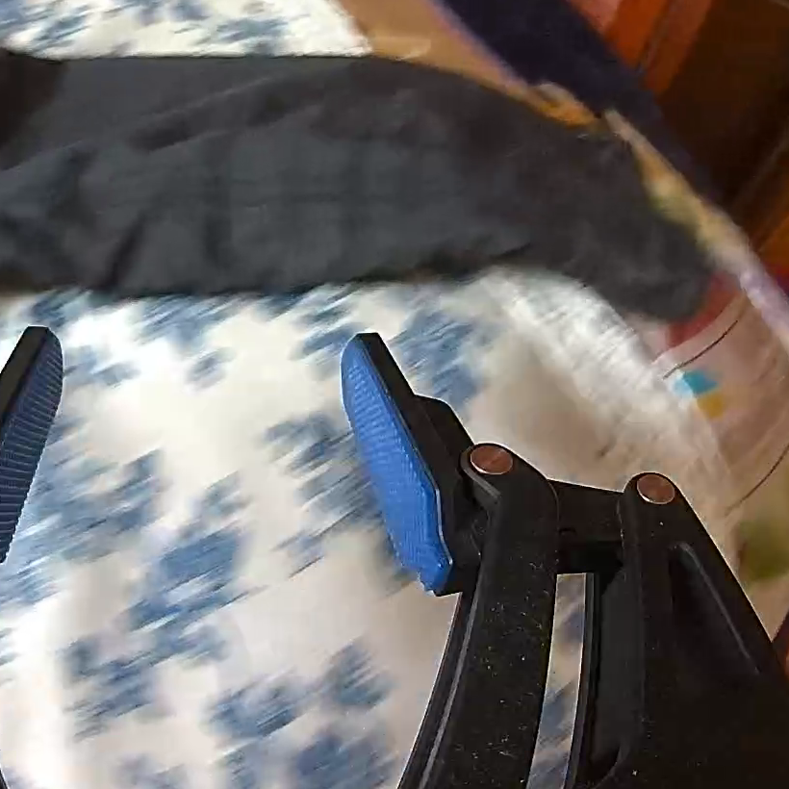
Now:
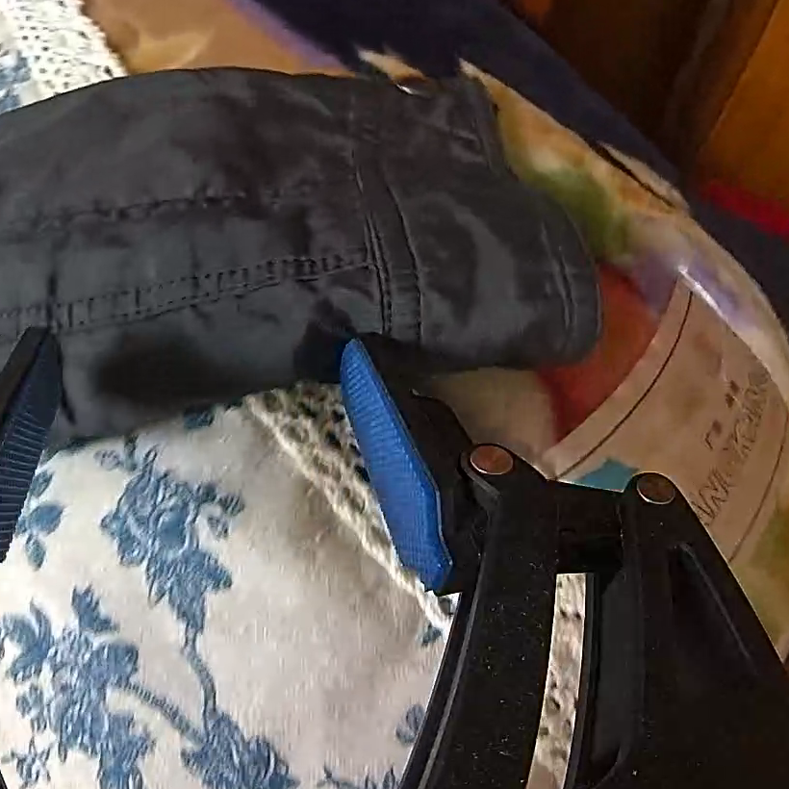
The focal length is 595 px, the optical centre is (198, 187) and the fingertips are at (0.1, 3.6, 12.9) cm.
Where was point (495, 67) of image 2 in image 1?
[632, 118]
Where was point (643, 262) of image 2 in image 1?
[719, 265]
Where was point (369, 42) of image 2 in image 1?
[549, 77]
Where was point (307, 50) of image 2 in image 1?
[504, 72]
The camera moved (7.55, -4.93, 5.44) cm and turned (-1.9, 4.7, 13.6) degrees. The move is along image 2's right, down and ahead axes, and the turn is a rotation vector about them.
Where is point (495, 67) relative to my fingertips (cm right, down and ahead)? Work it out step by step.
In image 1: (632, 118)
Lens distortion: too large to triangulate
Depth by eye ≈ 23.6 cm
Right of the camera ≈ 13.2 cm
Down from the camera ≈ -5.3 cm
From the fingertips = (right, down, depth) - fingertips = (13.2, -5.3, 23.6) - (0.1, 3.6, 12.9) = (13.1, -8.9, 10.7) cm
Between the fingers? no
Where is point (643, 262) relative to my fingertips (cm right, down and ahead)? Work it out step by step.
In image 1: (719, 265)
Lens distortion: too large to triangulate
Depth by eye ≈ 14.7 cm
Right of the camera ≈ 14.0 cm
Down from the camera ≈ 2.3 cm
From the fingertips = (right, down, depth) - fingertips = (14.0, 2.3, 14.7) - (0.1, 3.6, 12.9) = (13.9, -1.3, 1.8) cm
Between the fingers? no
